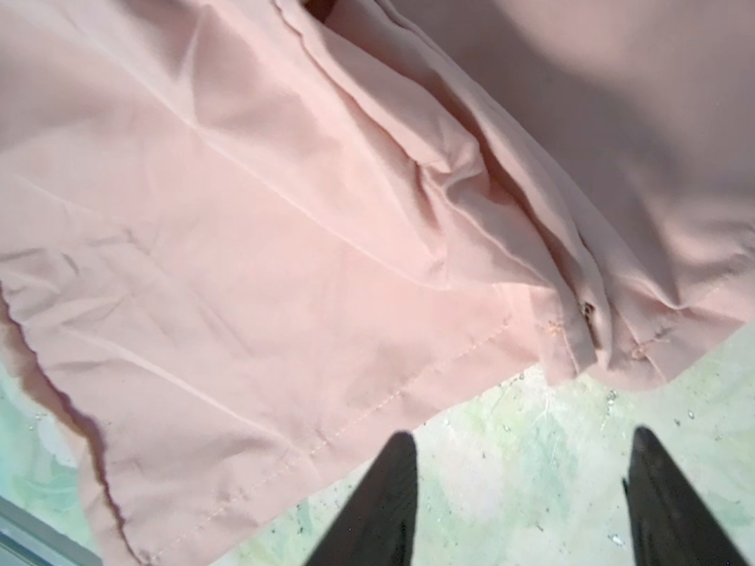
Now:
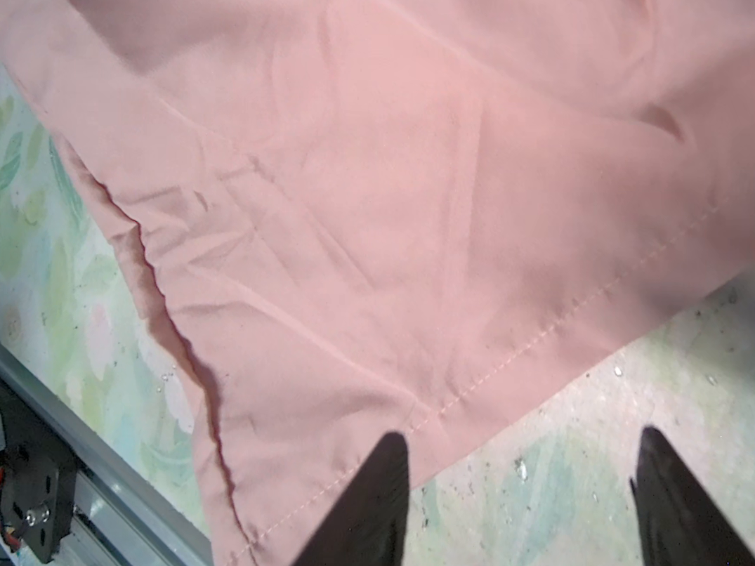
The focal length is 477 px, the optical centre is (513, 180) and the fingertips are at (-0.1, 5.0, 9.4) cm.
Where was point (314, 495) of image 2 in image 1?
[201, 521]
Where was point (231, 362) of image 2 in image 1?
[113, 412]
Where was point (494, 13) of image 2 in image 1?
[342, 204]
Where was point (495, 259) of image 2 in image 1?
[354, 338]
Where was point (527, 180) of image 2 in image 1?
[380, 279]
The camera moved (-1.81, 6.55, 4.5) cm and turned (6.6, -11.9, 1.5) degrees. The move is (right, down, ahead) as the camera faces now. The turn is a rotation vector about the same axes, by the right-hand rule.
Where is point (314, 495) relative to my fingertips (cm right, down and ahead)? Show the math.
Same point in image 1: (201, 521)
Lens distortion: small, but non-square pixels can throw off triangulation
Depth by eye ≈ 20.8 cm
Right of the camera ≈ -8.8 cm
Down from the camera ≈ 12.9 cm
Offset = (right, down, depth) - fingertips = (-8.8, 12.9, 20.8) - (-0.1, 5.0, 9.4) = (-8.7, 7.9, 11.4) cm
Would closing now pinch that exact spot? no
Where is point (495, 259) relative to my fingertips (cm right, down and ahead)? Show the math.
Same point in image 1: (354, 338)
Lens distortion: small
With the camera's turn undone = (354, 338) rotated by (-6.6, 11.9, -1.5) degrees = (459, 396)
Disparity in y = 396 - 259 = 137 px
Pixels from centre = 396 - 180 = 216 px
Depth = (focal length * move down - pixels from centre * move ahead) / disparity = (477 * 6.55 - 216 * 4.5) / 137 = (3124.35 - 972) / 137 = 2152.35 / 137 = 15.7 cm
Right of the camera ≈ -0.6 cm
Down from the camera ≈ 2.4 cm
Offset = (right, down, depth) - fingertips = (-0.6, 2.4, 15.7) - (-0.1, 5.0, 9.4) = (-0.5, -2.6, 6.3) cm
Would closing now pinch that exact spot? no
